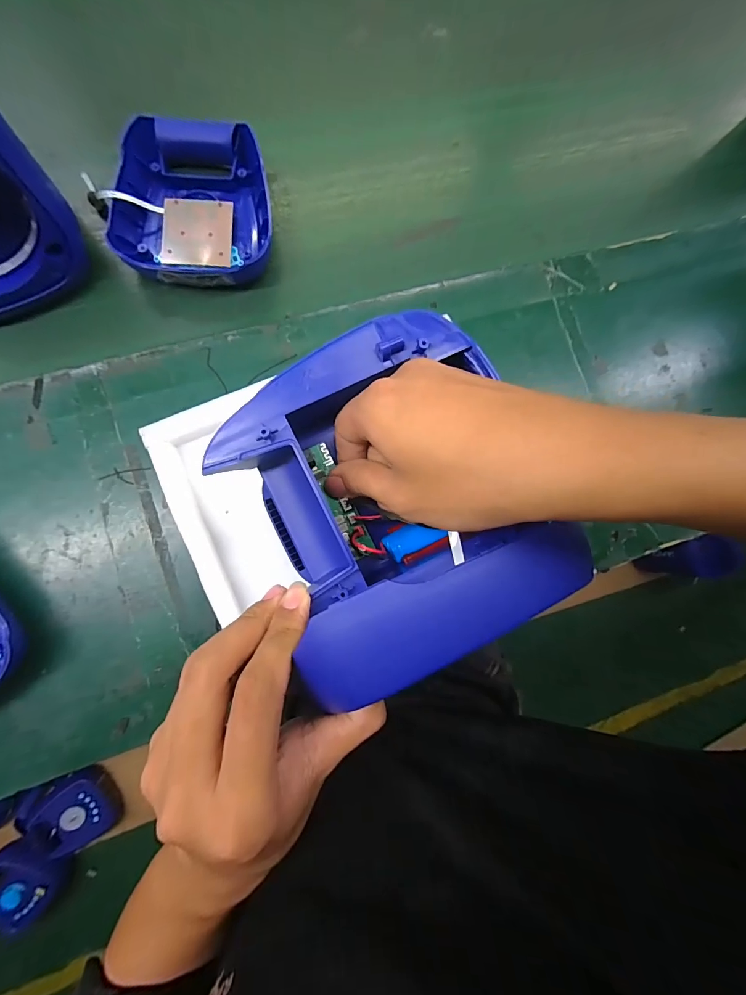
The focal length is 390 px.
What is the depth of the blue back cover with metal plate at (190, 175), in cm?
43.5
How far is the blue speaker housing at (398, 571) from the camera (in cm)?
21.7
